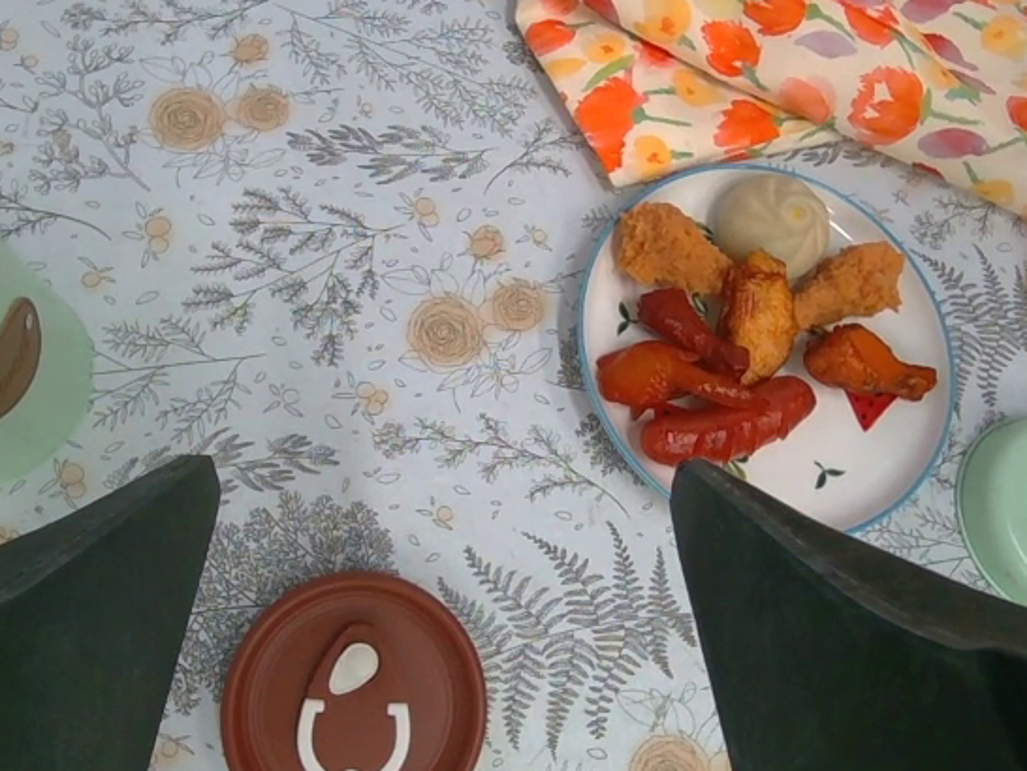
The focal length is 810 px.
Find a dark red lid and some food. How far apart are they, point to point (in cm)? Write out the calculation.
Dark red lid: at (354, 687), depth: about 34.5 cm
Food: at (757, 311), depth: about 40.5 cm
Difference in the image plane: about 25.5 cm
Depth difference = 40.5 - 34.5 = 6.0 cm
Distance = sqrt(difference in the image plane^2 + depth difference^2) = sqrt(25.5^2 + 6.0^2) = 26.2 cm
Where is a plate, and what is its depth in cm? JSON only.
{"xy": [881, 474], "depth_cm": 41.4}
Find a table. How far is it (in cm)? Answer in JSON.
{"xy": [409, 190], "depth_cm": 43.9}
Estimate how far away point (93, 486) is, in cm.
37.4
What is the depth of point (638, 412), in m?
0.399
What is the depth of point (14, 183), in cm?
41.1
